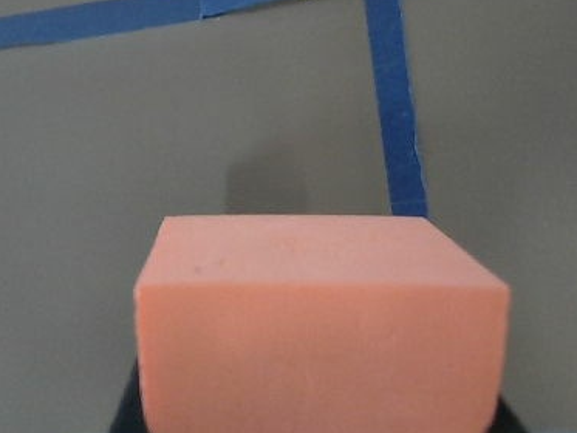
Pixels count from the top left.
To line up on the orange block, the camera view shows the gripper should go up.
